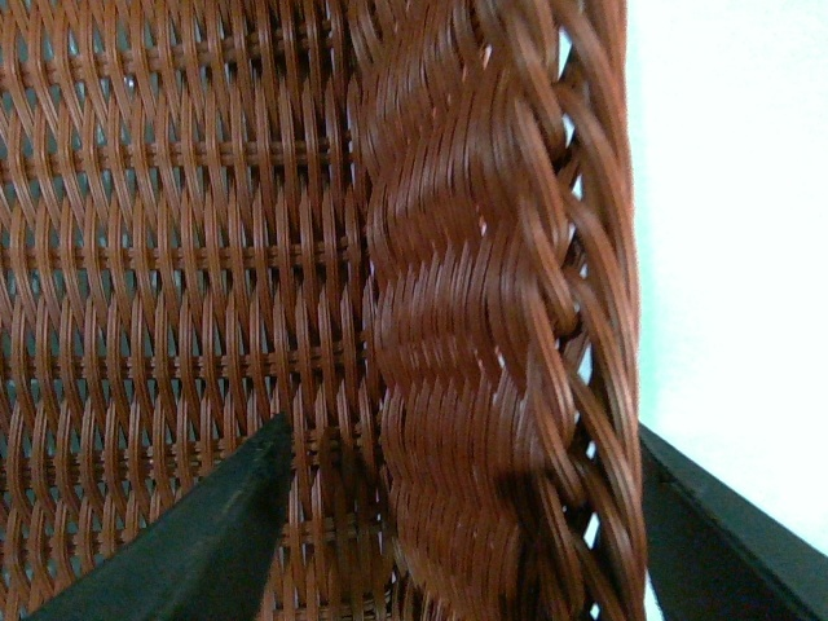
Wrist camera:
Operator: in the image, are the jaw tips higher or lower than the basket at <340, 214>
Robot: In the image, the jaw tips appear lower than the basket at <340, 214>.
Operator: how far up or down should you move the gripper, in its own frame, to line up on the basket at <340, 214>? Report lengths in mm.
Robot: The TCP, moving up or down in the tool frame to center on the basket at <340, 214>, needs to go 26 millimeters up.
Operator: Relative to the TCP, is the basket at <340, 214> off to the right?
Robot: No
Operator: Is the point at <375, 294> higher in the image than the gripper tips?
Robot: Yes.
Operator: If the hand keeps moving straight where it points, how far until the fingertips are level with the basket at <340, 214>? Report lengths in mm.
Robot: To be level with the basket at <340, 214>, the gripper must still advance 52 millimeters.
